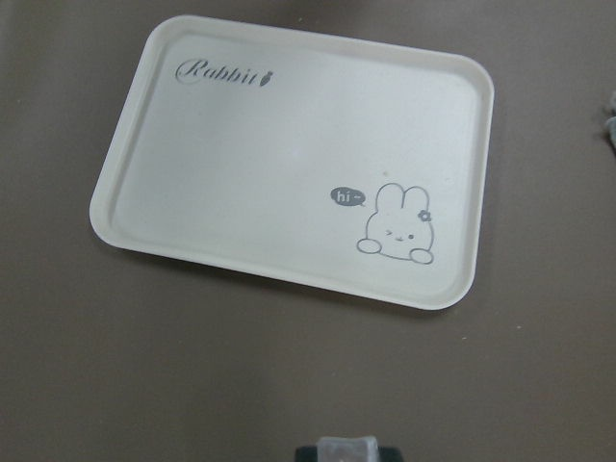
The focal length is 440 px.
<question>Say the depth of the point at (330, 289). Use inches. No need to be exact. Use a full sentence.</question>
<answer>Along the camera's viewing axis, the point at (330, 289) is 13 in out.</answer>
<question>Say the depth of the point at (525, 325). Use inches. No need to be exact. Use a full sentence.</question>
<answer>Along the camera's viewing axis, the point at (525, 325) is 13 in out.</answer>
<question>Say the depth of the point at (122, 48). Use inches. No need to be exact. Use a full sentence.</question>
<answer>Along the camera's viewing axis, the point at (122, 48) is 16 in out.</answer>
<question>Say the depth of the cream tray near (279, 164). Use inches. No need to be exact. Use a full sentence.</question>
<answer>Along the camera's viewing axis, the cream tray near (279, 164) is 15 in out.</answer>
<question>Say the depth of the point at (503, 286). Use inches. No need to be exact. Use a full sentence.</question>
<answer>Along the camera's viewing axis, the point at (503, 286) is 13 in out.</answer>
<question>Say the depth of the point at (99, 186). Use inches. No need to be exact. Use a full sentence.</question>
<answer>Along the camera's viewing axis, the point at (99, 186) is 15 in out.</answer>
